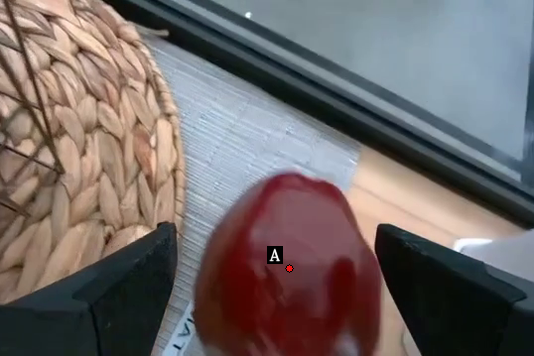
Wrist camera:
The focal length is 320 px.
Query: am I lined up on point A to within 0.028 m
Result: yes
